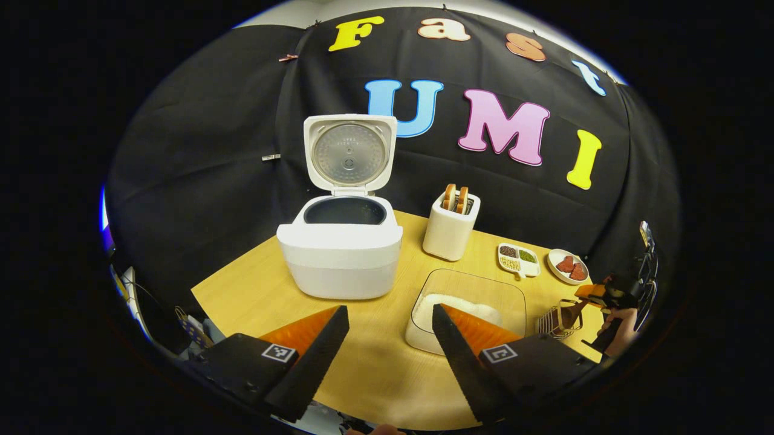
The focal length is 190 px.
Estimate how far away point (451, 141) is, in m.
0.655
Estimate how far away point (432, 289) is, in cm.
39.7
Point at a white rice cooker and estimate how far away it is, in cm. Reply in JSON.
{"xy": [341, 248], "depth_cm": 29.0}
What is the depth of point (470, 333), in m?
0.094
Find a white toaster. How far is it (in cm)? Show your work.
Position in the image: (450, 226)
Opposite edges: (429, 216), (472, 231)
Apparent size = sqrt((472 - 429)**2 + (231 - 216)**2) = 46 px
Physical size ~ 12.3 cm
Depth = focal length * physical size / apparent size = 190 * 12.3 / 46 = 50.8 cm
